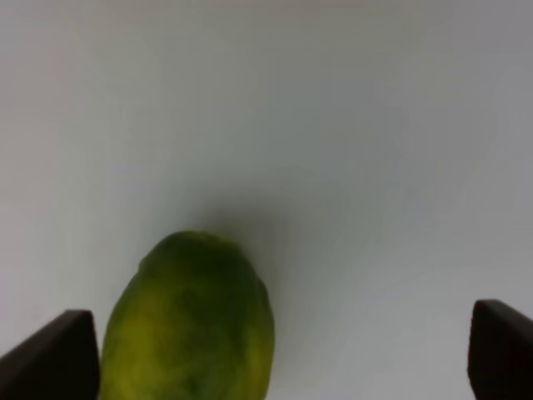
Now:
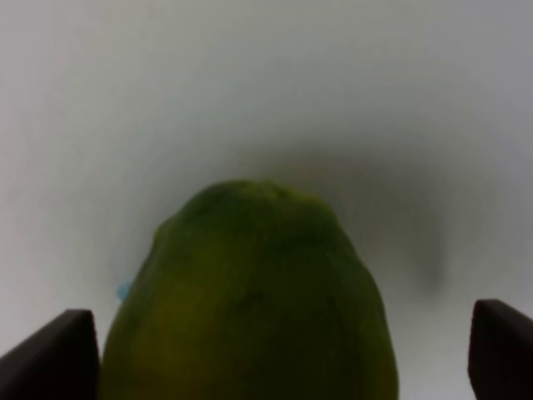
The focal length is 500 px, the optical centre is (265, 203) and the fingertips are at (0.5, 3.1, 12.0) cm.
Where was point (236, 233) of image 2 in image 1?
[180, 257]
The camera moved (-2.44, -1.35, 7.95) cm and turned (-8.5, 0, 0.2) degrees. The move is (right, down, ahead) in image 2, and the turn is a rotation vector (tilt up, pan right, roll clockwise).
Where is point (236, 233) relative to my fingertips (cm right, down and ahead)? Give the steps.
Same point in image 1: (180, 257)
Lens distortion: small
With the camera's turn undone = (180, 257) rotated by (8.5, 0, -0.2) degrees = (180, 183)
Disparity in x = 180 - 236 = -56 px
Pixels from centre = 180 - 265 = -85 px
Depth = (focal length × move right - pixels from centre × move ahead) / disparity = (500 × (-2.44) - (-85) × 7.95) / (-56) = (-1220 - (-675.75)) / (-56) = -544.25 / (-56) = 9.7 cm
Right of the camera = (x - centre x) × depth / focal length = (236 - 265) × 9.7 / 500 = -0.6 cm
Down from the camera = (y - centre y) × depth / focal length = (233 - 203) × 9.7 / 500 = 0.6 cm
From the fingertips = (right, down, depth) - fingertips = (-0.6, 0.6, 9.7) - (0.5, 3.1, 12.0) = (-1.1, -2.5, -2.3) cm
Is that point where the fingertips would close? no
